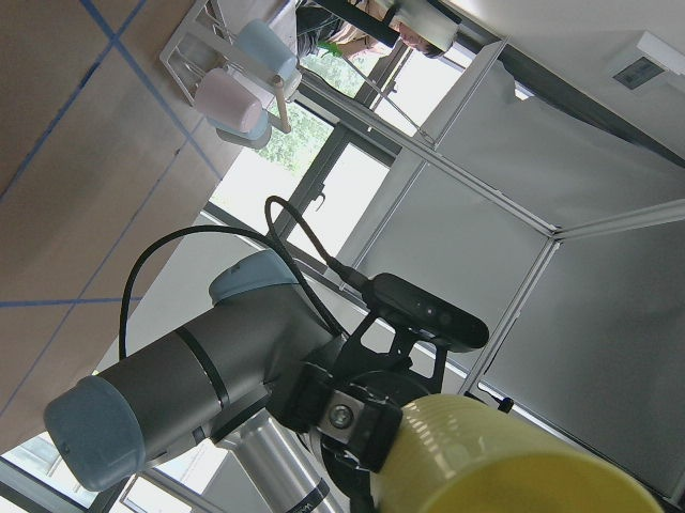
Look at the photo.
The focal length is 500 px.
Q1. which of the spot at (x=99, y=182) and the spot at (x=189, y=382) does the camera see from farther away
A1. The spot at (x=99, y=182).

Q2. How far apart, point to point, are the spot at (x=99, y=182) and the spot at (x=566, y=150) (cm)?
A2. 286.6 centimetres.

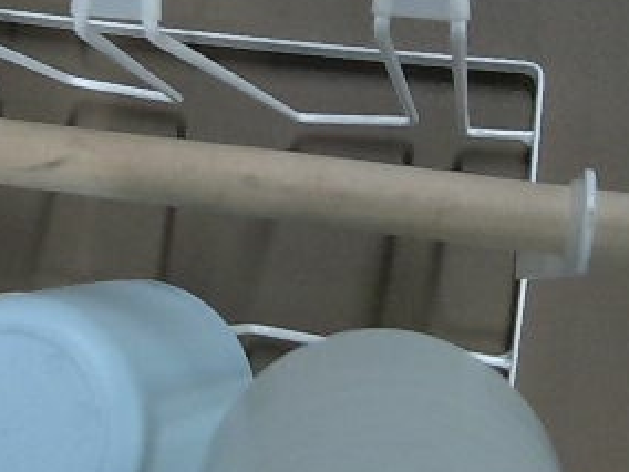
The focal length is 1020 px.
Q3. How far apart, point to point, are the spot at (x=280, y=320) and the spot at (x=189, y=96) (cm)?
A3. 9.0 centimetres.

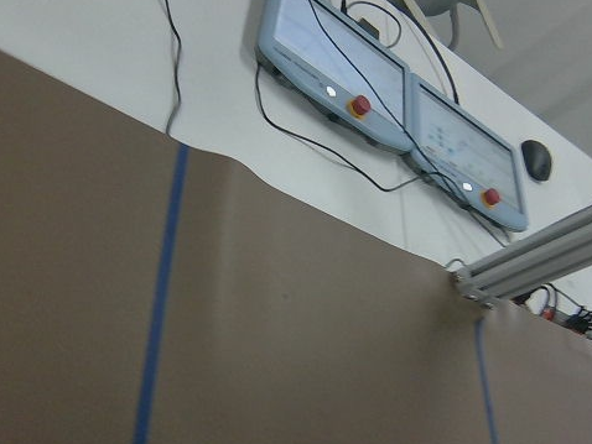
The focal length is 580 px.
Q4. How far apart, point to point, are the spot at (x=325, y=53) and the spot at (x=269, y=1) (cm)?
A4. 11.3 centimetres.

